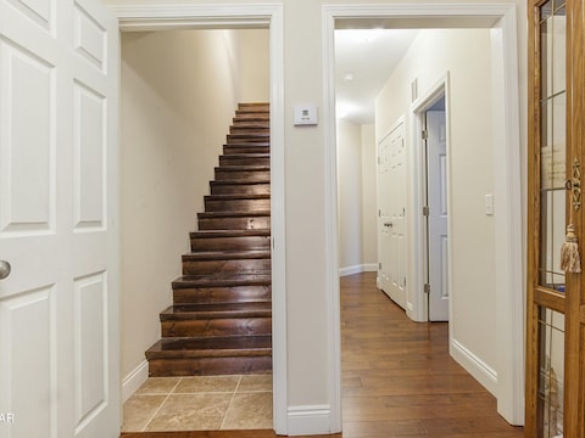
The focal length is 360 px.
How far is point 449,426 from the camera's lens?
172 cm

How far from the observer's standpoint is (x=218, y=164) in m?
4.72

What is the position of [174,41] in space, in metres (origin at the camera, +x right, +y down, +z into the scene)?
(-0.97, -1.49, 3.16)

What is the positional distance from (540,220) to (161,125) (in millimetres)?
2649

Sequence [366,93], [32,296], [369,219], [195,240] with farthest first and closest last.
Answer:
[369,219] → [366,93] → [195,240] → [32,296]

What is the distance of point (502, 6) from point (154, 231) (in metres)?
2.57

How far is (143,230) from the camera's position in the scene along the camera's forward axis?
2571 mm

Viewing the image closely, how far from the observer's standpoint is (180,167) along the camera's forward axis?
3353 mm

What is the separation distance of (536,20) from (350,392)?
210 centimetres

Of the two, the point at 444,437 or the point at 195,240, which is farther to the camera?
the point at 195,240

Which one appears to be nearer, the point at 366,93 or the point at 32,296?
the point at 32,296

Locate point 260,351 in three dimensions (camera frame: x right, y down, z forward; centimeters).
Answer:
(-21, 91, 252)

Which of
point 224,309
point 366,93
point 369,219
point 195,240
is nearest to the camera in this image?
point 224,309

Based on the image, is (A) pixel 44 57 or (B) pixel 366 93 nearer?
(A) pixel 44 57

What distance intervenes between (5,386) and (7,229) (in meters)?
0.48

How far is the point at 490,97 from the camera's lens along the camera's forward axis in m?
2.01

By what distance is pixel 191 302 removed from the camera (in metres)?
3.00

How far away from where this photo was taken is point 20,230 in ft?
4.20

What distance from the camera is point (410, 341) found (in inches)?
115

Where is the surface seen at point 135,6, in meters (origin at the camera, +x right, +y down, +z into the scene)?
(-0.75, -1.03, 1.84)

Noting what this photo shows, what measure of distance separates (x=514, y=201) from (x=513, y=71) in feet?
2.14

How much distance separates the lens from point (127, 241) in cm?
236

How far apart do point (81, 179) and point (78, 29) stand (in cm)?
62
